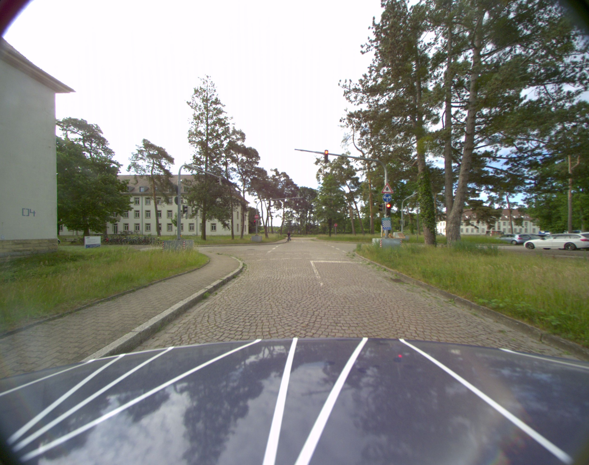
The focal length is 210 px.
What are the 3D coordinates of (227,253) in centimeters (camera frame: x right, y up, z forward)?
(-575, -154, 1753)

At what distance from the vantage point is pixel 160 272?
7164 millimetres

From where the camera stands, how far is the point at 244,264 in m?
11.9

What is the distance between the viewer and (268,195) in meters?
33.6

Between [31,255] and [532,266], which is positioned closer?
[532,266]

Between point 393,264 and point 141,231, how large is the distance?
64.6 m

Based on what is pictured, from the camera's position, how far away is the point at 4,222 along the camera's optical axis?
12.1 metres

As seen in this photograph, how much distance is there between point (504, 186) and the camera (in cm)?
1383

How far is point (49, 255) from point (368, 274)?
64.2 ft

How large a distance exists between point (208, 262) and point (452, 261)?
39.9ft

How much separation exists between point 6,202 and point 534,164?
111 ft

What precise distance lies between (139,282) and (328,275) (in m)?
6.08

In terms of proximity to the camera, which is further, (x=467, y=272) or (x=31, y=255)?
(x=31, y=255)

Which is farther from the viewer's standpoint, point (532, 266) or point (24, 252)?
point (24, 252)

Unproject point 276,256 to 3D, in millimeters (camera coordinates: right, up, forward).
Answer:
(-1354, -1526, 14424)

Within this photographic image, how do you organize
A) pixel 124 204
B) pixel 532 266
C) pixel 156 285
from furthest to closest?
pixel 124 204
pixel 532 266
pixel 156 285

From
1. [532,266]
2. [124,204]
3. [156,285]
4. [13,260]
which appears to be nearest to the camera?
[156,285]

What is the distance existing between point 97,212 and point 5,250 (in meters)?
17.4

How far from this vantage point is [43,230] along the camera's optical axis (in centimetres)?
1404

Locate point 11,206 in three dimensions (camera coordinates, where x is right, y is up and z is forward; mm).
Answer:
(-17081, 1713, 12430)

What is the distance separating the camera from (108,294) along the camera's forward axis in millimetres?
4785

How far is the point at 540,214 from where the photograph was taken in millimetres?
74612

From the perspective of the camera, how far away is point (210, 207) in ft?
91.5
